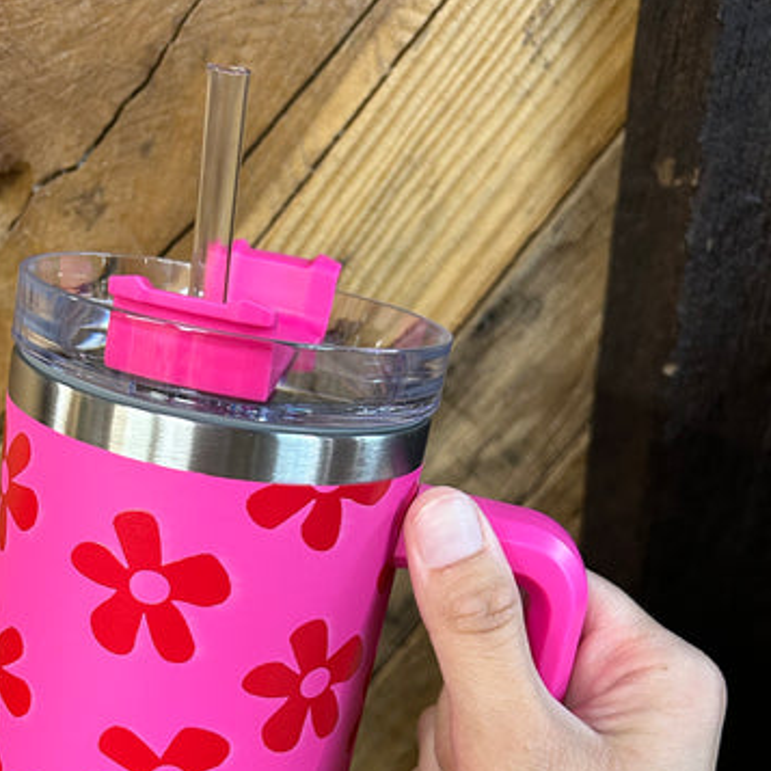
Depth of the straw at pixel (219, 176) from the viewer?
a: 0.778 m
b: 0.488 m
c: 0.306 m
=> b
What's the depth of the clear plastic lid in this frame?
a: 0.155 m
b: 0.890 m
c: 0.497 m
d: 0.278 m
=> c
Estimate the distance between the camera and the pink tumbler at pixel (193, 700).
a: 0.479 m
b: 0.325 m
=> a
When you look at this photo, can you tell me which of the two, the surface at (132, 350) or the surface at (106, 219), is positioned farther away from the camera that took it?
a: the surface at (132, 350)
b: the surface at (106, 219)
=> b
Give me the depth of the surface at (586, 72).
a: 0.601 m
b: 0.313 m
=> a
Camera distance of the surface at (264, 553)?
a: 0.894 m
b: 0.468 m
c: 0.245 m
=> b
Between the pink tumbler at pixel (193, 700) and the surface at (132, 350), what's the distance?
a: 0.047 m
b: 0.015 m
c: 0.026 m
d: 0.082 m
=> d
